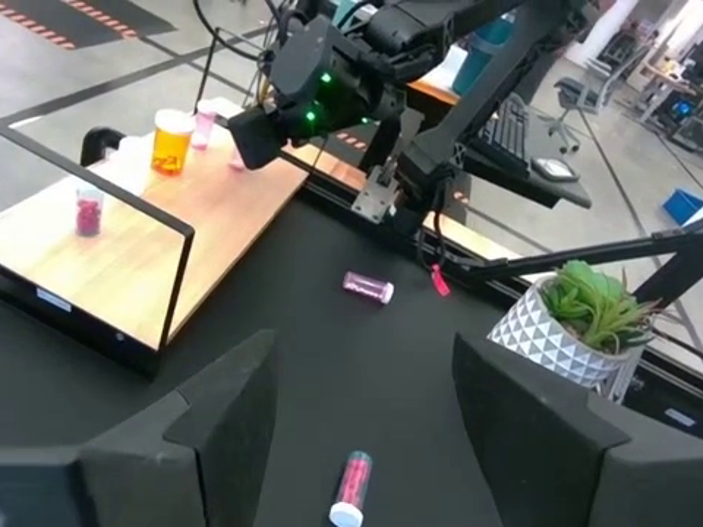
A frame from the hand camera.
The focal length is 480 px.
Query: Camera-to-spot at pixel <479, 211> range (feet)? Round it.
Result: Somewhere near 9 ft.
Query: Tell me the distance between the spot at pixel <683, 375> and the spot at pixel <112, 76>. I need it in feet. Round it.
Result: I'd say 9 ft.
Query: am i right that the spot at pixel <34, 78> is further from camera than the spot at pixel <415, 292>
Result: yes
